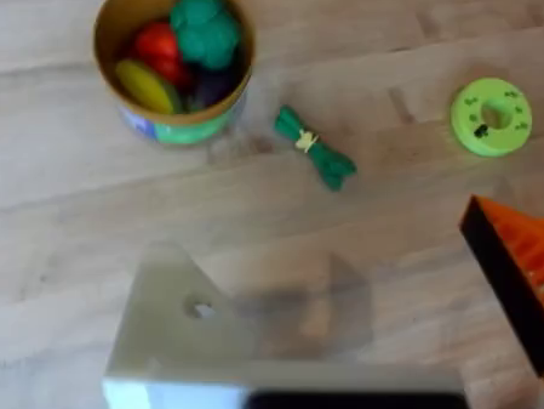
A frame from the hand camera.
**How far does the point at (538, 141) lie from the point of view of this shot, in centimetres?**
55.5cm

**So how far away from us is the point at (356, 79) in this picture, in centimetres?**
54.4cm

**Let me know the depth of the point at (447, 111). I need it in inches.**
21.6in

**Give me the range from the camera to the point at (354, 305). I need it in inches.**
18.0in

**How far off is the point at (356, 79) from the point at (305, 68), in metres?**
0.064m

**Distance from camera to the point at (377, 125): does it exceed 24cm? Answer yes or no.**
Yes

